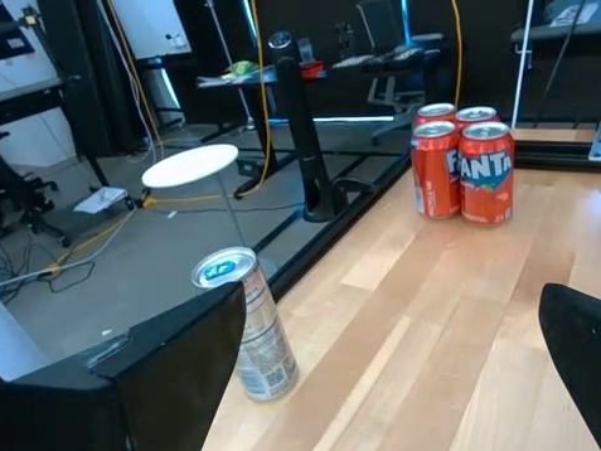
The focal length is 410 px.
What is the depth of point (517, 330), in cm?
38.0
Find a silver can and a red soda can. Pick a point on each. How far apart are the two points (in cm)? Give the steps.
Silver can: at (267, 364), depth ≈ 34.8 cm
Red soda can: at (435, 112), depth ≈ 60.2 cm
Gap in the image plane ≈ 35.2 cm
Depth gap = 60.2 - 34.8 = 25.4 cm
Total distance = √(gap in the image plane² + depth gap²) = √(35.2² + 25.4²) = 43.4 cm
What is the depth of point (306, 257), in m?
0.539
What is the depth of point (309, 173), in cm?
261.7
